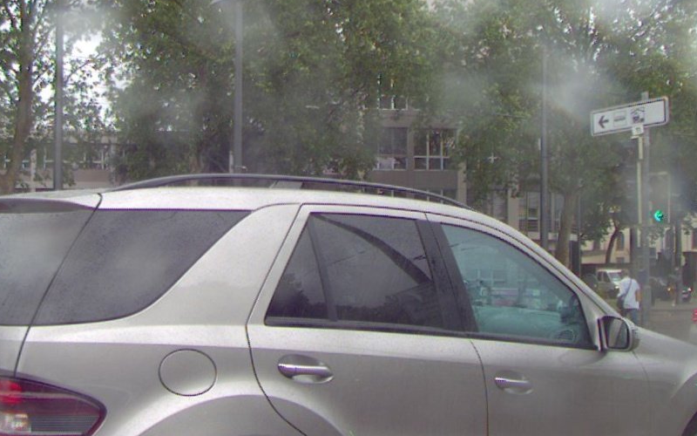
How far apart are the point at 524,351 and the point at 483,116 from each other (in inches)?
1619

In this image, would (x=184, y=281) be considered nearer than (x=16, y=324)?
No

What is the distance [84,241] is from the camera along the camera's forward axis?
2651 mm

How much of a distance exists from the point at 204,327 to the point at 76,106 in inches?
1454

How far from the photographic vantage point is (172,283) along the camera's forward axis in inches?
111

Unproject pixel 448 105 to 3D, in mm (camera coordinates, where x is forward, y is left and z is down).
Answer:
(52225, -5592, -6310)

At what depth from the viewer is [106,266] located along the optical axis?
272 centimetres

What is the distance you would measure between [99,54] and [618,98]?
98.9ft

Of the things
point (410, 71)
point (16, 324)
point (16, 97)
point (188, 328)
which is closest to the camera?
point (16, 324)

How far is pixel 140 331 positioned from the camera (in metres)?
2.72

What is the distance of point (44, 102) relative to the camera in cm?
3623

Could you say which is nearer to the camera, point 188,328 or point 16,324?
point 16,324

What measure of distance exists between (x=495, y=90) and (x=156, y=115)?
820 inches

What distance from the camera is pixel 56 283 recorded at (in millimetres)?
2525

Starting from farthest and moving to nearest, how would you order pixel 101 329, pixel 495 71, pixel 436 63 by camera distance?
pixel 436 63, pixel 495 71, pixel 101 329

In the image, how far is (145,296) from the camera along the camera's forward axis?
2746 millimetres

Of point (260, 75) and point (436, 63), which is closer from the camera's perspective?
point (260, 75)

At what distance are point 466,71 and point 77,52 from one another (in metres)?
19.7

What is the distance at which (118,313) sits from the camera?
266 cm

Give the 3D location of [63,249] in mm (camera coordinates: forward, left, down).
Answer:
(2554, 884, 95)

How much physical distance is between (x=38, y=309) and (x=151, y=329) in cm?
38

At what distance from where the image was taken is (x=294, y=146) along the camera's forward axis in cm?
4415

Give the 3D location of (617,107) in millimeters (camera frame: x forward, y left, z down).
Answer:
(16395, -4688, -1883)
